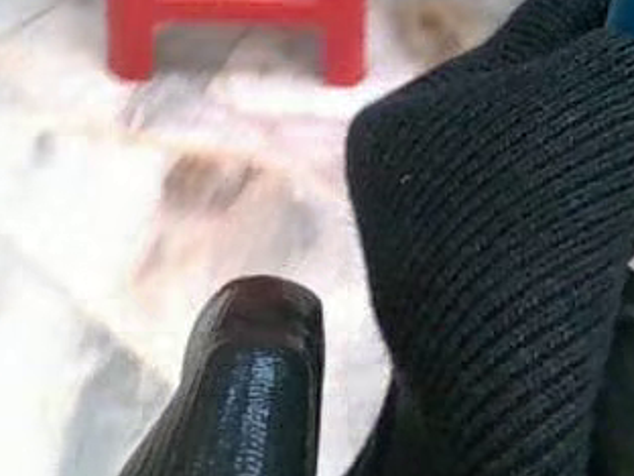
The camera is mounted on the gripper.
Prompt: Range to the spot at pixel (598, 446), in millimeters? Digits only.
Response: 61

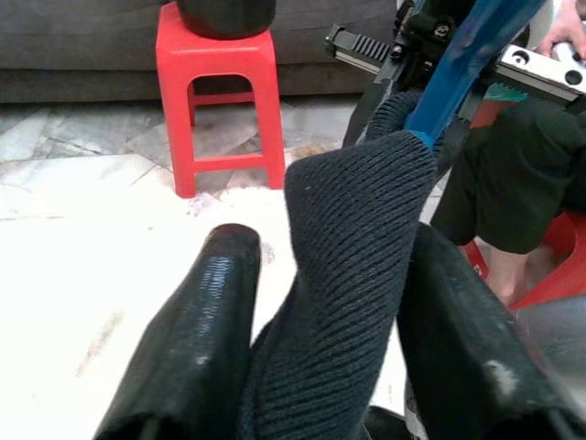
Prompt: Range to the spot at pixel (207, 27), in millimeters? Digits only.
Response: 860

